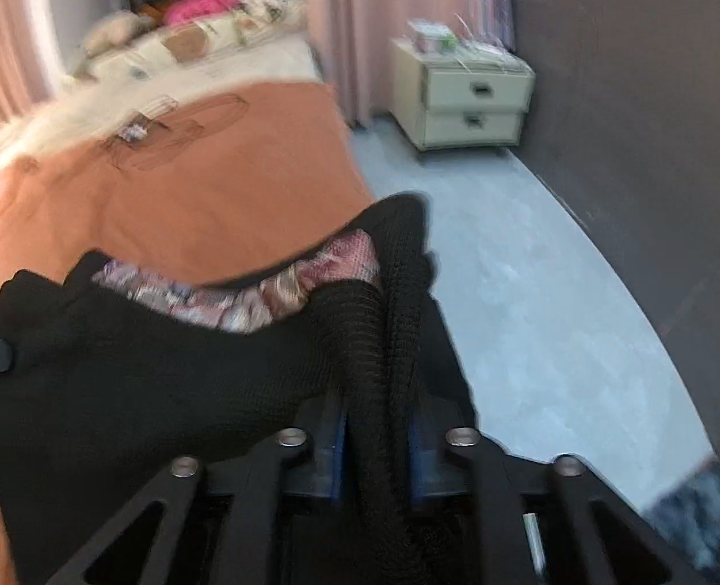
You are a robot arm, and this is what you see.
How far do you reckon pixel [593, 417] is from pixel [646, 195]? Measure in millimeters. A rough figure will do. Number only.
629
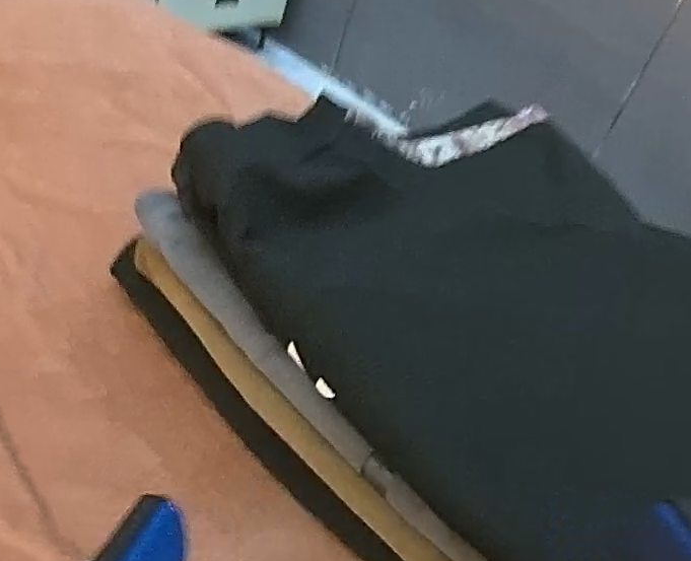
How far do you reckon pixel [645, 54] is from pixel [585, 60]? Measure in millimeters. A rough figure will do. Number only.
123
